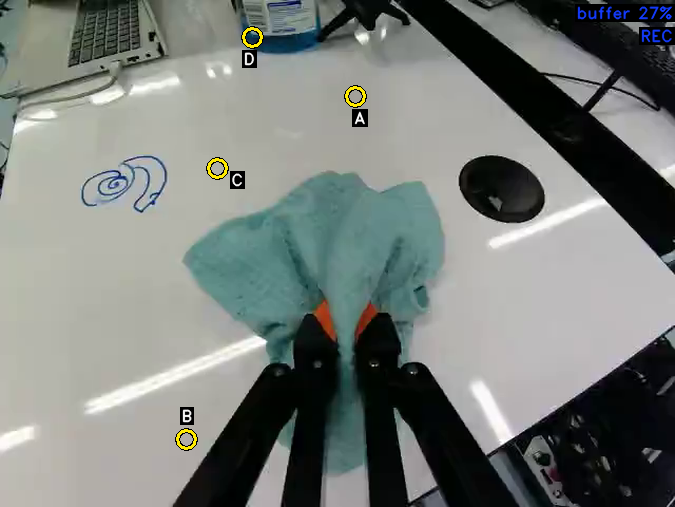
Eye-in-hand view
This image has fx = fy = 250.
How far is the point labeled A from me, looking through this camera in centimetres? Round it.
32 centimetres
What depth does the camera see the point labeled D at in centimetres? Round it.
34 centimetres
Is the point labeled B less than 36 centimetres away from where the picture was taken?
yep
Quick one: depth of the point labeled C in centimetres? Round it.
27 centimetres
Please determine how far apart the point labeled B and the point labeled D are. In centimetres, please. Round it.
47 centimetres
